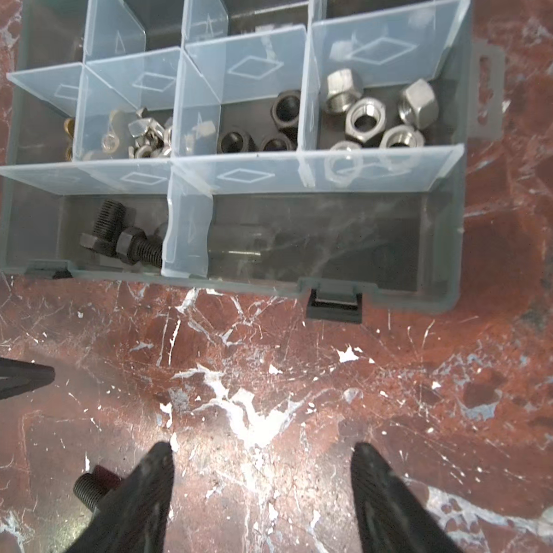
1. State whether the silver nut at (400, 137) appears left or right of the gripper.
right
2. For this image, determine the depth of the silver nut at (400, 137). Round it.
7 inches
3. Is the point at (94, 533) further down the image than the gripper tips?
yes
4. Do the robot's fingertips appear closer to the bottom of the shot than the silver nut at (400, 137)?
yes
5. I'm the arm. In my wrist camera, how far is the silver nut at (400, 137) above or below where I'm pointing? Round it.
up by 3 inches
